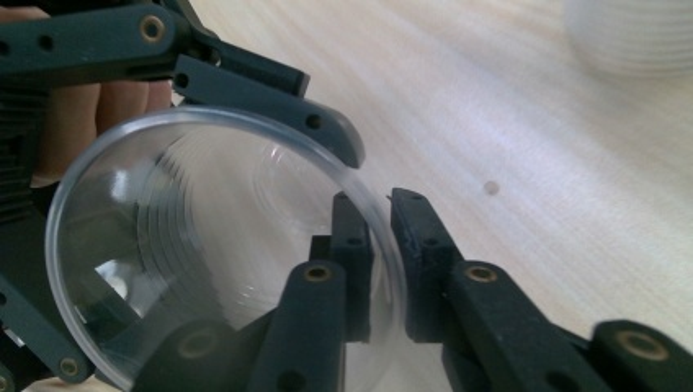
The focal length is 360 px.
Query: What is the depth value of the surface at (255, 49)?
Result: 271 mm or so.
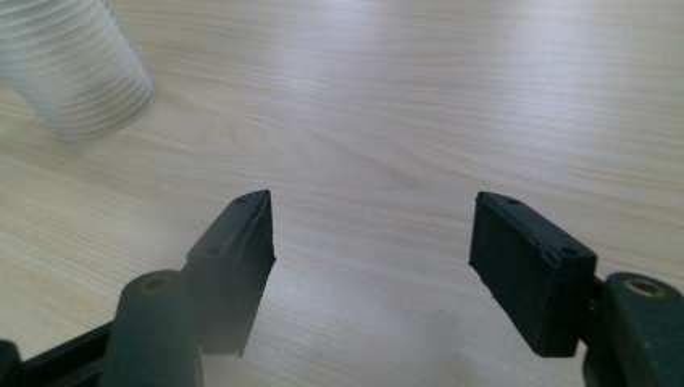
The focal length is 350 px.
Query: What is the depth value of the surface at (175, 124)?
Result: 217 mm or so.
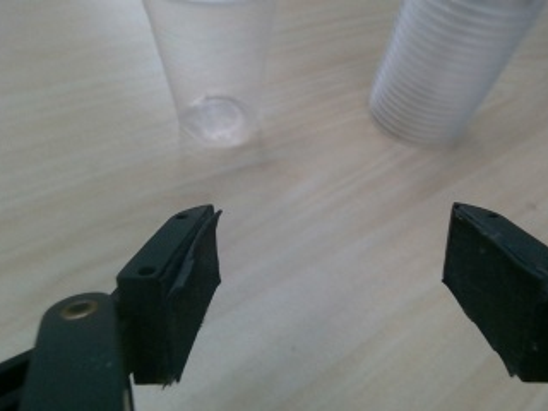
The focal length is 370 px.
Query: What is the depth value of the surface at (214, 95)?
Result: 198 mm or so.
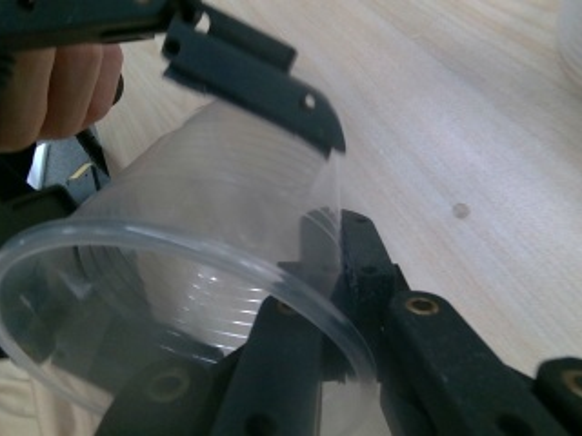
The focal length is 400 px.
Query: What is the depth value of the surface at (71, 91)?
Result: 124 mm or so.
